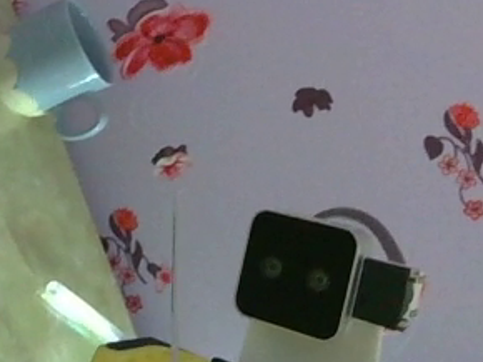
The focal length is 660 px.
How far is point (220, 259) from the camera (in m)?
0.718
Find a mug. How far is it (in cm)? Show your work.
Position in the image: (50, 60)
Endpoints: (23, 19), (91, 136)
Size in pixels = sqrt((91 - 23)^2 + (136 - 19)^2) = 135 px
Real size: about 12.3 cm
Depth = focal length * real size / size in pixels = 660 * 12.3 / 135 = 60.1 cm
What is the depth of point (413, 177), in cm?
67.2
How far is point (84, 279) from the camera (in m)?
0.625
